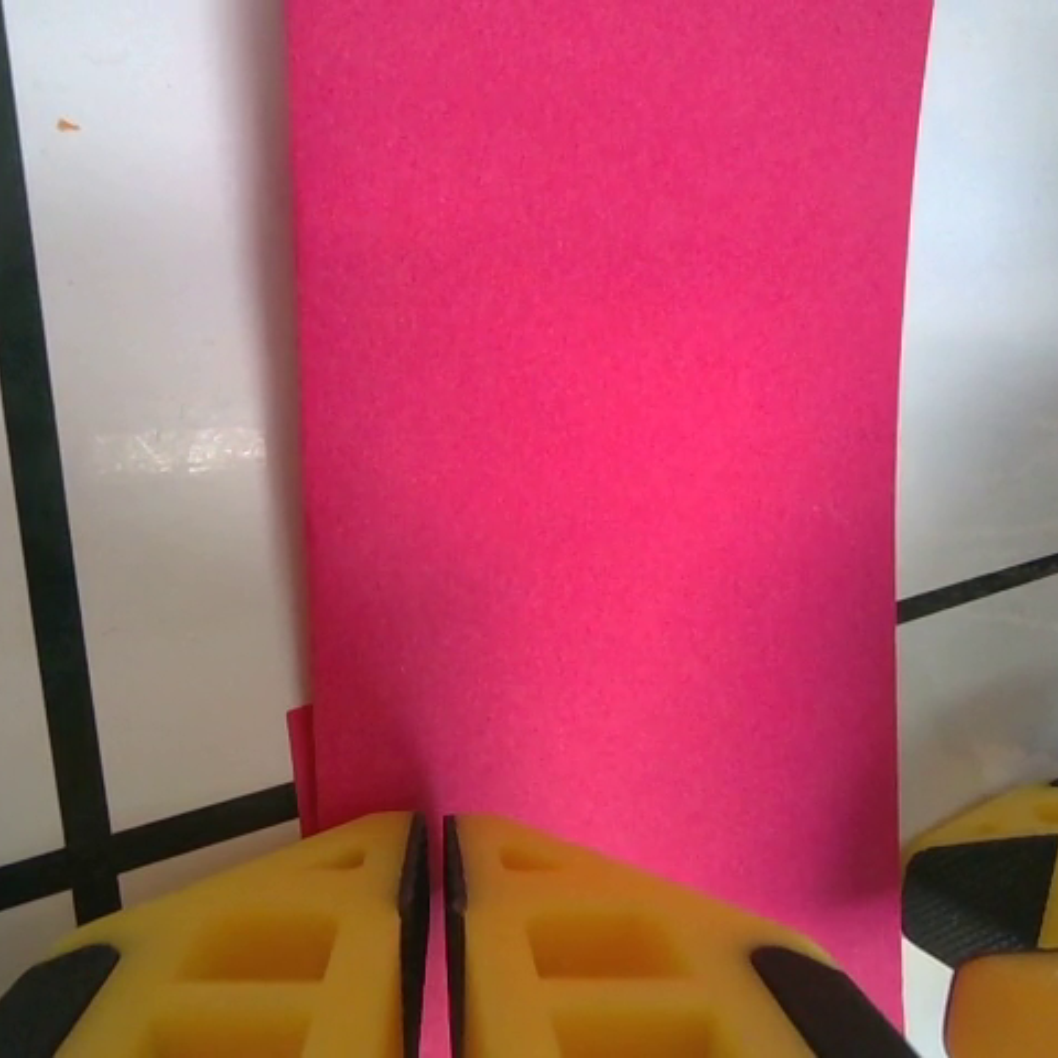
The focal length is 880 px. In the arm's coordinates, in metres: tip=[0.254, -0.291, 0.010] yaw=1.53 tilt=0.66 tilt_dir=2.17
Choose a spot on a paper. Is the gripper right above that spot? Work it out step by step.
Paper: pixel (602, 397)
Where the gripper would land: (426, 846)
Gap right in the picture ≈ 0.024 m
Gap up in the picture ≈ 0.050 m
Picture right, in the arm's axes = (cos(yaw), sin(yaw)) = (cos(1.53), sin(1.53)) = (0.041, 0.999)
Picture up, in the arm's axes = (-sin(yaw), cos(yaw)) = (-0.999, 0.041)
Move = gap right * picture right + gap up * picture up = 0.024 * (0.041, 0.999) + 0.050 * (-0.999, 0.041) = (-0.049, 0.026) m
Target = tip + move = (0.254, -0.291) + (-0.049, 0.026) = (0.205, -0.265) m
Length of the move = sqrt((-0.049)^2 + 0.026^2) = 0.055 m
Lined up (within 0.02 m)? 0.055 >= 0.02, so no
